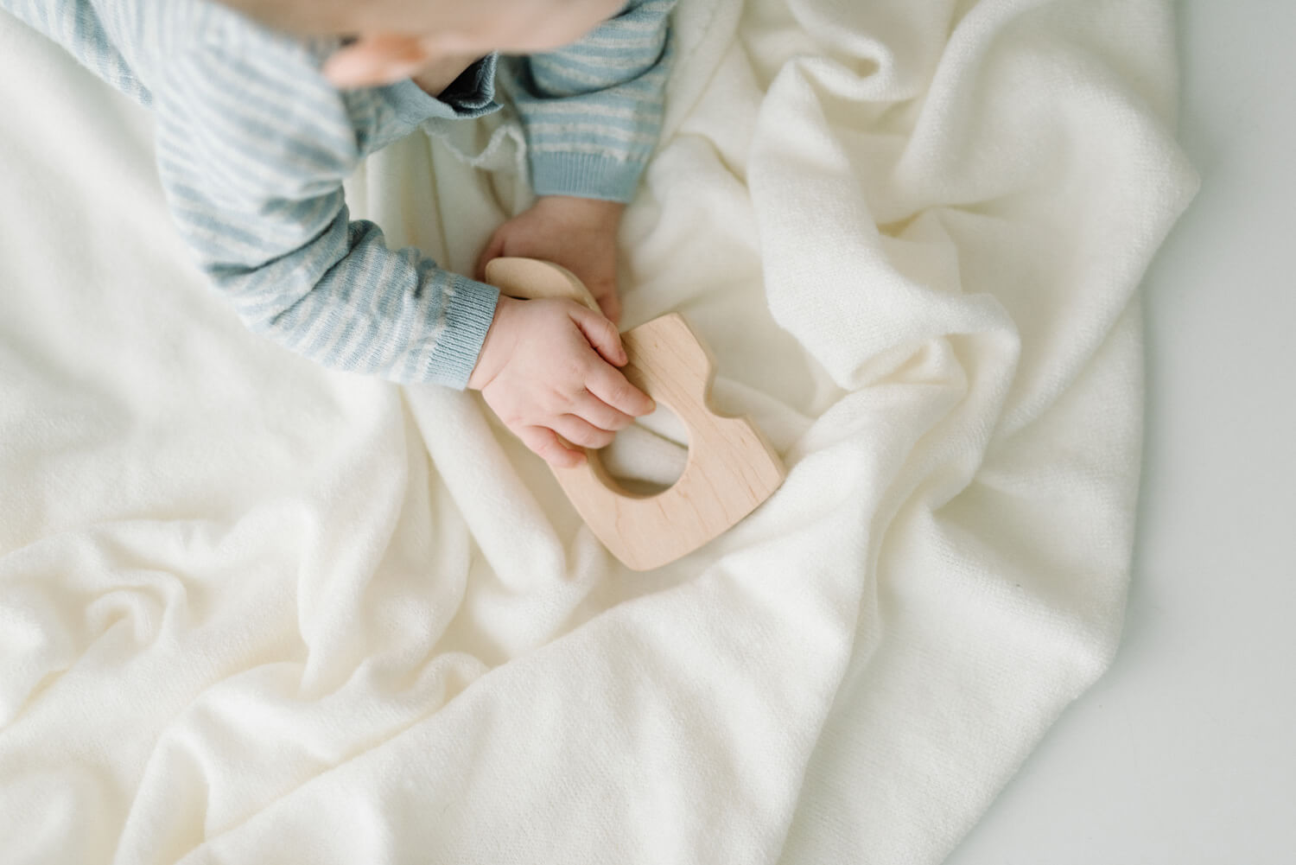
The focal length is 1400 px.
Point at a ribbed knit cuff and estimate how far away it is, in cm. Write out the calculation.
Position in the image: (585, 175)
Edges: (531, 171), (638, 181)
Apparent size = √((638 - 531)² + (181 - 171)²) = 107 px
Physical size ≈ 4.4 cm
Distance = focal length × physical size / apparent size = 1400 × 4.4 / 107 = 57.6 cm
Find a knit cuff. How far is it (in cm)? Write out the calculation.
Position in the image: (463, 331)
Edges: (446, 384), (476, 280)
Apparent size = √((476 - 446)² + (384 - 280)²) = 108 px
Physical size ≈ 4.1 cm
Distance = focal length × physical size / apparent size = 1400 × 4.1 / 108 = 53.1 cm
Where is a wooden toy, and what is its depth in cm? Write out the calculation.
Position in the image: (683, 391)
Edges: (551, 263), (714, 536)
Apparent size = √((714 - 551)² + (536 - 263)²) = 318 px
Physical size ≈ 12.5 cm
Distance = focal length × physical size / apparent size = 1400 × 12.5 / 318 = 55.0 cm
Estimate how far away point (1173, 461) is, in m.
0.57
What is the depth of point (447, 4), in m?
0.36
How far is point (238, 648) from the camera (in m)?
0.55
